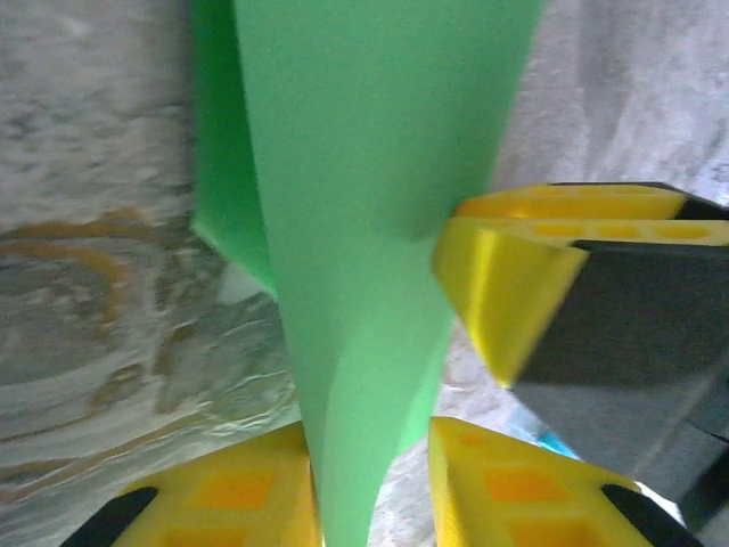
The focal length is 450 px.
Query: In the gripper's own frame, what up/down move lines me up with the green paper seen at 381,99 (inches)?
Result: The gripper should go 2.5 in up.
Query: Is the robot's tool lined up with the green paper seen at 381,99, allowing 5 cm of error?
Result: no
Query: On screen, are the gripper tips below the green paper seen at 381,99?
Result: Yes.
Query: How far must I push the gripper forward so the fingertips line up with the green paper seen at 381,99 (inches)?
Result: Looks like 1.2 in.
